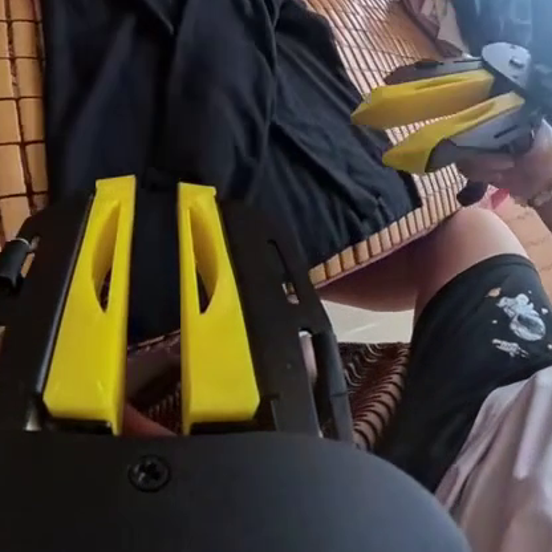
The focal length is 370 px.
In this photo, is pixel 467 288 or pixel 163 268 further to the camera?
pixel 467 288

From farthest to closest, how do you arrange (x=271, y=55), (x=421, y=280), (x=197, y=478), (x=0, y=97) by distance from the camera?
(x=421, y=280), (x=271, y=55), (x=0, y=97), (x=197, y=478)

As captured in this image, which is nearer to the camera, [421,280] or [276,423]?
[276,423]

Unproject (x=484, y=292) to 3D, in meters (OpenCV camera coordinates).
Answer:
(0.261, 0.033, 0.447)

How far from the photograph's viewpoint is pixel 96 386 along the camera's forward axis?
0.064 meters

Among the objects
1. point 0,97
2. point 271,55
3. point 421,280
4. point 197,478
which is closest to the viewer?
point 197,478

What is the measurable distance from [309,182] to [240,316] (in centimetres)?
30.0

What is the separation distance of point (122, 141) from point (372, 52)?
0.466 metres

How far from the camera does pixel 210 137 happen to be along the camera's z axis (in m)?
0.288

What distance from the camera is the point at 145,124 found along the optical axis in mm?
264

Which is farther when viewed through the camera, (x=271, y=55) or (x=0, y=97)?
(x=271, y=55)

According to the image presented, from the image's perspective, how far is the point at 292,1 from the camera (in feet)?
1.312

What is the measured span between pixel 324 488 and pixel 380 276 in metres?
0.633

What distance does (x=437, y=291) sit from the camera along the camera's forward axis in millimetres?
514

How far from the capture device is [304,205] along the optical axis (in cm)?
35.5

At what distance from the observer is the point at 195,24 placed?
0.301 meters

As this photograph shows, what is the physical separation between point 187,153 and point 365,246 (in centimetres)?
22.4

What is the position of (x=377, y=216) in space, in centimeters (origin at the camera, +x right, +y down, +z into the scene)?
(11.5, -6.1, 41.9)

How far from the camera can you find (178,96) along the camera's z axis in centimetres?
27.7

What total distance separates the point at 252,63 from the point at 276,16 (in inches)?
4.08

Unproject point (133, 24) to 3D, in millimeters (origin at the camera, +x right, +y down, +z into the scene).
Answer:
(-119, -223, 264)

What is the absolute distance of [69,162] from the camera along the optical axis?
21.7 cm

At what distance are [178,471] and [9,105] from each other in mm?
273
